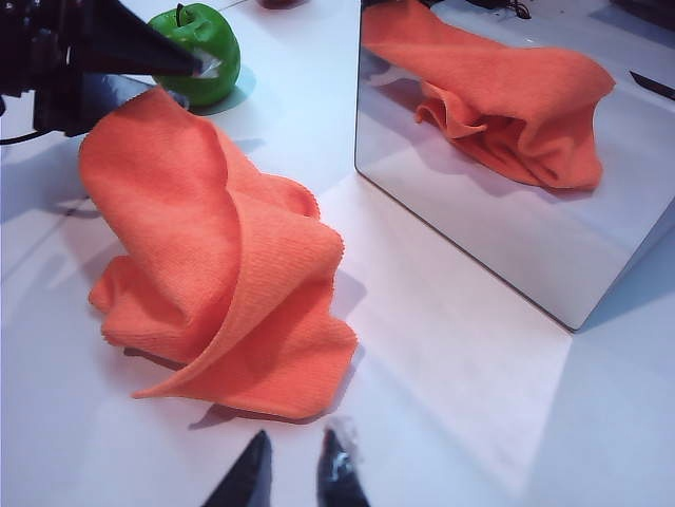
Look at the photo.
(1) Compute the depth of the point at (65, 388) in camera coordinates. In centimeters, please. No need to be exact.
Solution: 28
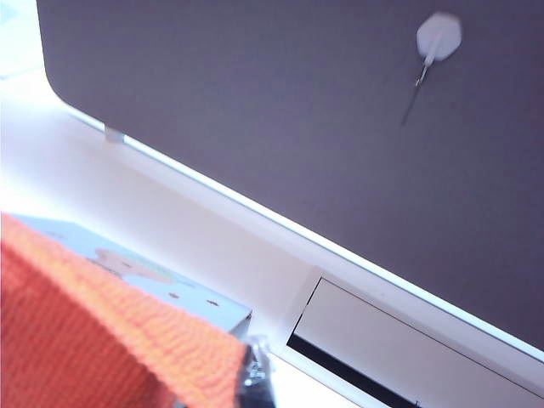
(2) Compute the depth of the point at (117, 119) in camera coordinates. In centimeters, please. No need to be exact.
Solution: 47
